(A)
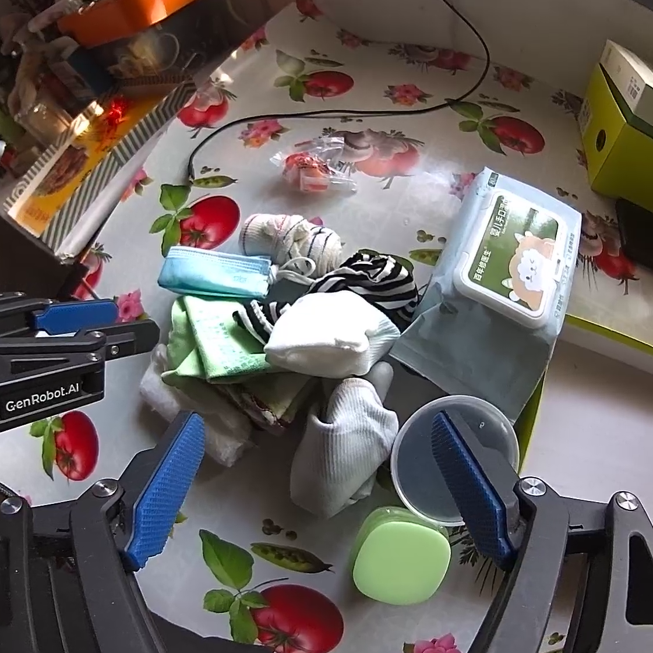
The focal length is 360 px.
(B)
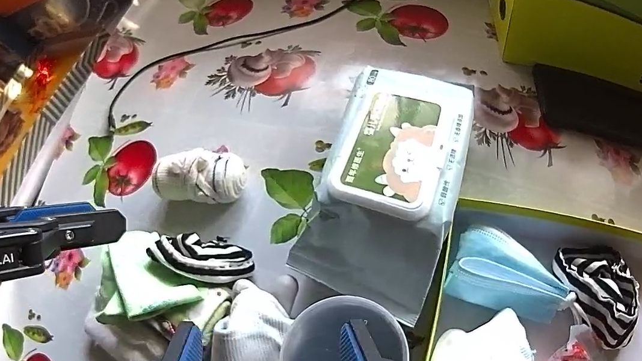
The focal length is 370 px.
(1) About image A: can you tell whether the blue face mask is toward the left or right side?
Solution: Left
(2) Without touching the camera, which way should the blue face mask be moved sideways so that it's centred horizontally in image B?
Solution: Left
